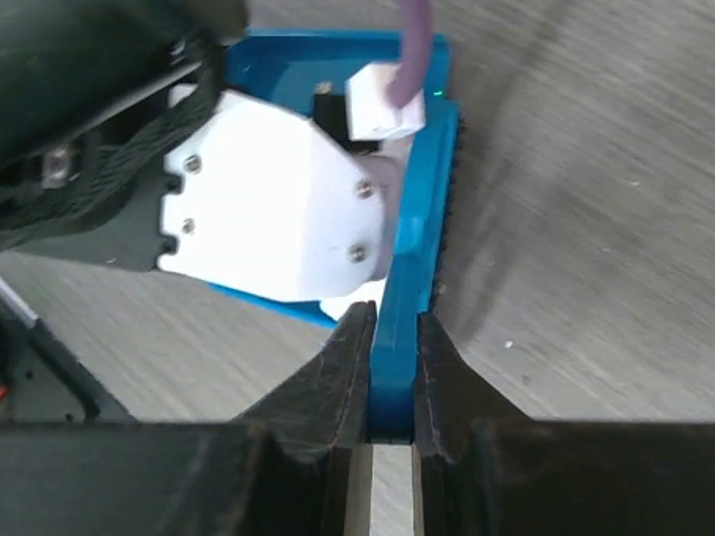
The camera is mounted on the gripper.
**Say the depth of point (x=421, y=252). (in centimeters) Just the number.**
15.8

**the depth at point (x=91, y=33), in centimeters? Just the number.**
9.8

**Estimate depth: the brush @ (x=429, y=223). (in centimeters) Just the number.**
16.4

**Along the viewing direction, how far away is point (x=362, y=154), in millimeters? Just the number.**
189

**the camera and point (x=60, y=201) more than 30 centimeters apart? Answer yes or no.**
No

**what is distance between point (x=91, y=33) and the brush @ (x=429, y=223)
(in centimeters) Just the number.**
9.3

